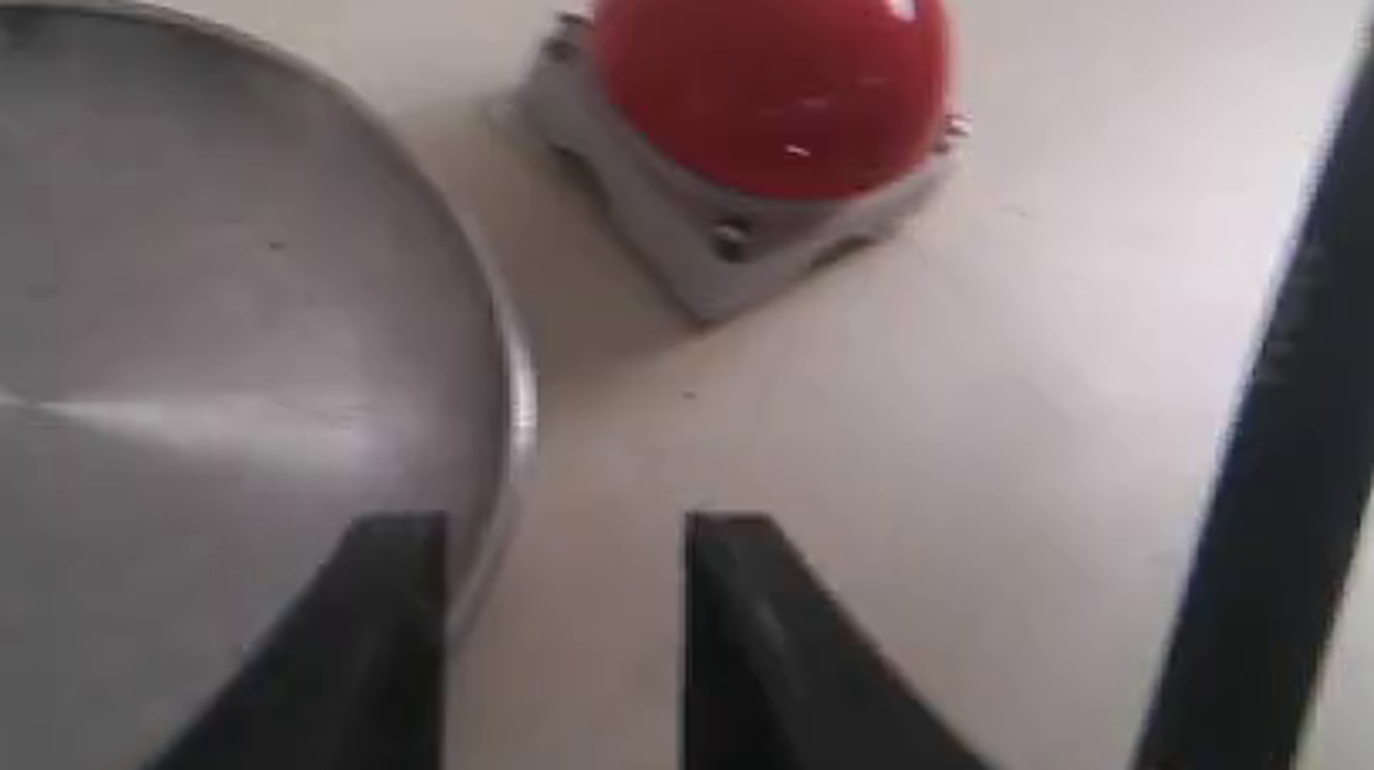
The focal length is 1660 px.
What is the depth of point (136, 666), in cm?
31.2
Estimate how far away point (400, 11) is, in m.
0.437
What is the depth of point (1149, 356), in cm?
42.6
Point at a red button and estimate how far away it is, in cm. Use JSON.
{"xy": [774, 32], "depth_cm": 37.1}
